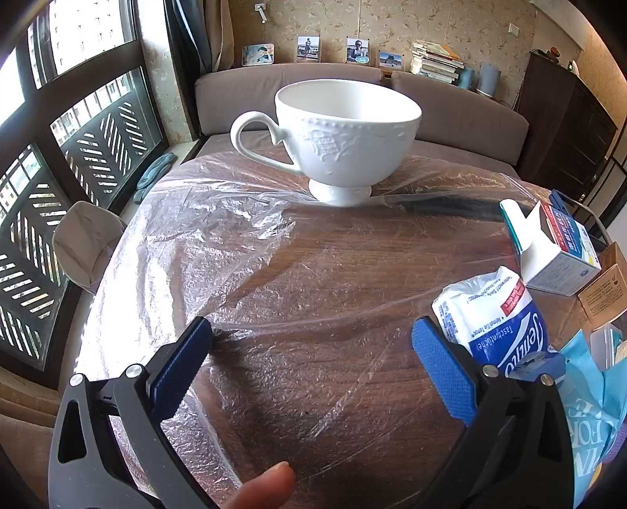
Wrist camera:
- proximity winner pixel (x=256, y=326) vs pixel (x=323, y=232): pixel (x=256, y=326)
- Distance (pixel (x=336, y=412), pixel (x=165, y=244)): 14.1 centimeters
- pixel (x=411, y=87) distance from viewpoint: 87.5 centimeters
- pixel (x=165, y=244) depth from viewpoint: 13.9 centimeters
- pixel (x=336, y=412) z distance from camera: 8.8 centimeters
